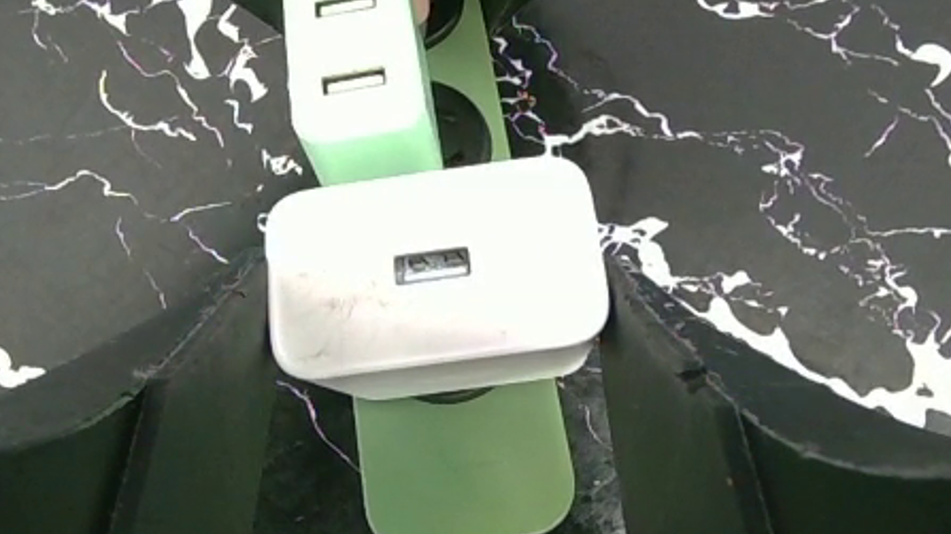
(1) Hey, can you tell me if the white USB charger at x=430, y=267 is narrower than 2 cm?
Solution: no
(2) For reaching the white USB charger at x=430, y=267, does the pale-green power strip at x=473, y=503 go up or down in the picture?
Solution: up
